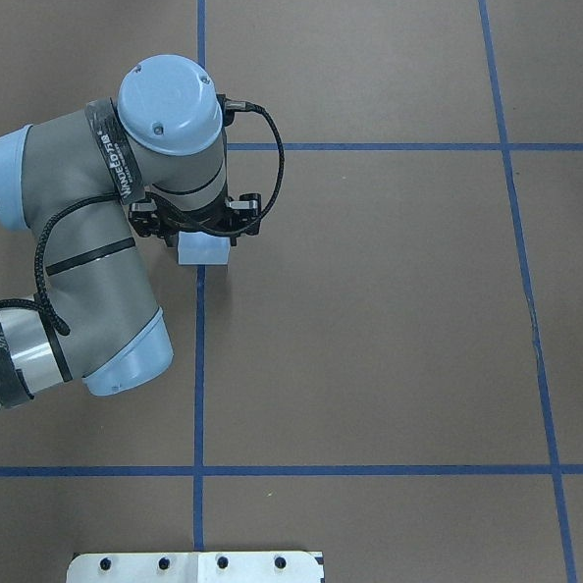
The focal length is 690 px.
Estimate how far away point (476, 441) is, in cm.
77.2
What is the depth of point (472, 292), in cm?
83.1
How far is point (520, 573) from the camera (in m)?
0.726
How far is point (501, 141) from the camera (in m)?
0.904
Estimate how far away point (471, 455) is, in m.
0.765
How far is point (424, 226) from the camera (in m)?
0.861
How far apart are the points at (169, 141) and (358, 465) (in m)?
0.453
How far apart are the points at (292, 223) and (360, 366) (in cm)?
19.3
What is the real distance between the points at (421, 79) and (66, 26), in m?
0.499
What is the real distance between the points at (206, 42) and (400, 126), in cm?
29.1
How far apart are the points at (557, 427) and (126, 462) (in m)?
0.490
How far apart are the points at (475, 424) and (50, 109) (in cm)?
65.9
